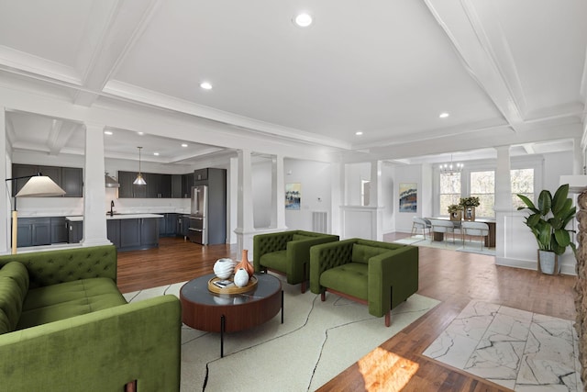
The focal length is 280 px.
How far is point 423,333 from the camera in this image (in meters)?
2.80

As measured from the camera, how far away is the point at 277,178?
6406 millimetres

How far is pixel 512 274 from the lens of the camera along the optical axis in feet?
15.8

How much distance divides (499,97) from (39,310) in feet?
16.5

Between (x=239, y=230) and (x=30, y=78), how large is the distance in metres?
3.82

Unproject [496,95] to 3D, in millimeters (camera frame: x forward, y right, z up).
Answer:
(3311, 2367, 1176)

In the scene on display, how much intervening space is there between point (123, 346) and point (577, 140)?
650cm

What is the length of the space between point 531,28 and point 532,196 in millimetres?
7698

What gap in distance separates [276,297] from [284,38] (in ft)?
7.68

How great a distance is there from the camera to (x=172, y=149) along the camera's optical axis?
24.5 ft

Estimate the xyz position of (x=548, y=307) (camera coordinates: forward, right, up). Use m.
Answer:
(3.45, 3.09, -1.35)

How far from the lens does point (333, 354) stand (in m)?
2.43

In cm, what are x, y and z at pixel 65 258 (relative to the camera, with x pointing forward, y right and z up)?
(295, -237, -65)

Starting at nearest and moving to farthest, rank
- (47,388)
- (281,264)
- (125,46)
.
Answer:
(47,388)
(125,46)
(281,264)

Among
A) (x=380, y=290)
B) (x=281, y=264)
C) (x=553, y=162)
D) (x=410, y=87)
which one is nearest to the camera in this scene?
(x=380, y=290)

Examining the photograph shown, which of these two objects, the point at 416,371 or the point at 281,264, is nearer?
the point at 416,371

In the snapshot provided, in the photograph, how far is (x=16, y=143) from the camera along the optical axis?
6605 mm

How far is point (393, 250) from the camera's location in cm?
356

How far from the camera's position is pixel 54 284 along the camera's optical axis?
2.88 meters

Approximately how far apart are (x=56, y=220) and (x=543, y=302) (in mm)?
10039

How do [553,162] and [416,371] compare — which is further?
[553,162]

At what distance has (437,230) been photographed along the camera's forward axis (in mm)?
7785

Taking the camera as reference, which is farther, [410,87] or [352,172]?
[352,172]
